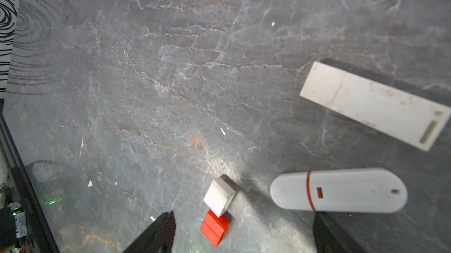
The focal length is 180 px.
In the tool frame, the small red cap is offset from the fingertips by 2.0 centimetres to the left, 2.6 centimetres down and 1.4 centimetres forward.
